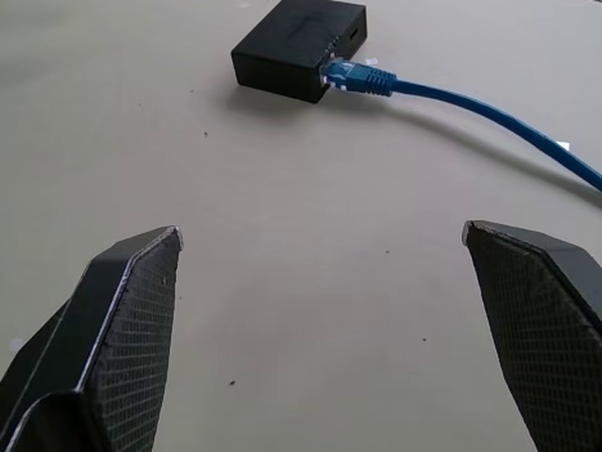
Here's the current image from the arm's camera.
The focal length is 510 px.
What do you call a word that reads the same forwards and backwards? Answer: A palindrome
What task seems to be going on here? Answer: Plugging in or unplugging a network cable
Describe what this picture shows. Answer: Two dark gripper fingers are open above a pale surface, with a small black box beyond them that has a blue cable at its side.
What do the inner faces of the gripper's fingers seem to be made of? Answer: They seem to be made of a dark, textured rubber or plastic.
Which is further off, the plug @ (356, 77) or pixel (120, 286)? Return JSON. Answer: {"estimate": "plug @ (356, 77)"}
